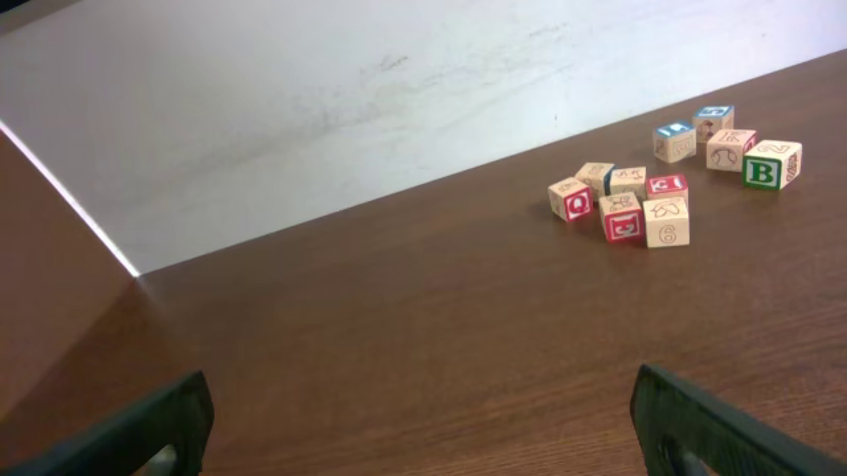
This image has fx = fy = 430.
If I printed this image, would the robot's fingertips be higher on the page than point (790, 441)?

yes

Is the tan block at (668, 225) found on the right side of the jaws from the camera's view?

yes

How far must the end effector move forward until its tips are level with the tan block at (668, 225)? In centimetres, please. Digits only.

24.1

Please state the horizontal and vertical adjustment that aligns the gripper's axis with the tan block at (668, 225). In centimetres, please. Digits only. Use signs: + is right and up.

(19.5, -6.8)

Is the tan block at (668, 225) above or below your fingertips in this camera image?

above

